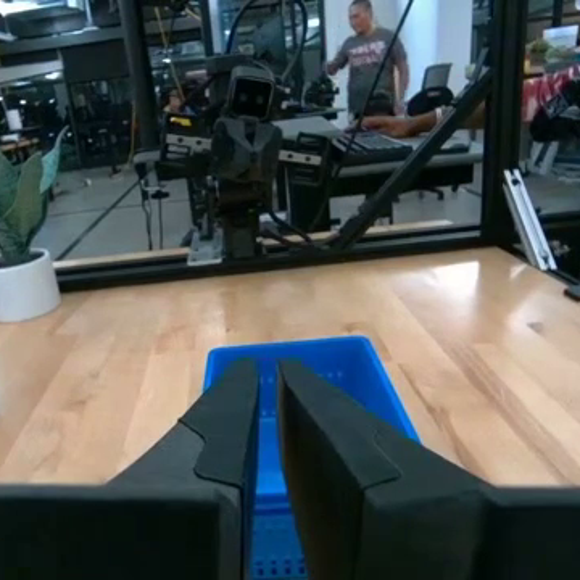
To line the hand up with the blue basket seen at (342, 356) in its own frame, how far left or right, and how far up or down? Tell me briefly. Shift 3.1 inches right and 4.3 inches down.
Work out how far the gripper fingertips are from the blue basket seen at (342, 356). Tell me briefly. Looks like 10.6 inches.
